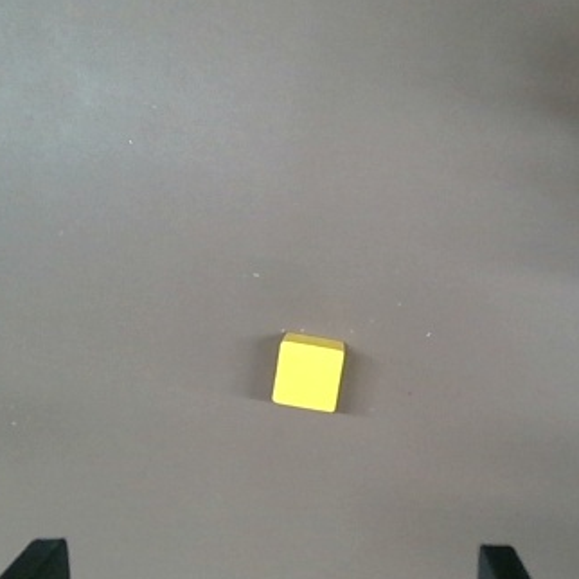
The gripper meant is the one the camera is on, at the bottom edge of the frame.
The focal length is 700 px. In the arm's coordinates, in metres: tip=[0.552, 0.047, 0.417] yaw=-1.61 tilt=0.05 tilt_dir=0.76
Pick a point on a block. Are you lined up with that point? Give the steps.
Block: at (308, 376)
Spot straight below the gripper: (325, 345)
Offset right in the picture ≈ -0.014 m
Offset up in the picture ≈ -0.023 m
Picture right, in the arm's axes = (cos(yaw), sin(yaw)) = (cos(-1.61), sin(-1.61)) = (-0.039, -0.999)
Picture up, in the arm's axes = (-sin(yaw), cos(yaw)) = (0.999, -0.039)
Move = offset right × picture right + offset up × picture up = -0.014 × (-0.039, -0.999) + (-0.023) × (0.999, -0.039) = (-0.022, 0.015) m
Goal = tip + move = (0.552, 0.047) + (-0.022, 0.015) = (0.530, 0.062) m
Distance to move = √((-0.022)² + 0.015²) = 0.027 m
Lined up (within 0.02 m)? 0.027 ≥ 0.02, so no
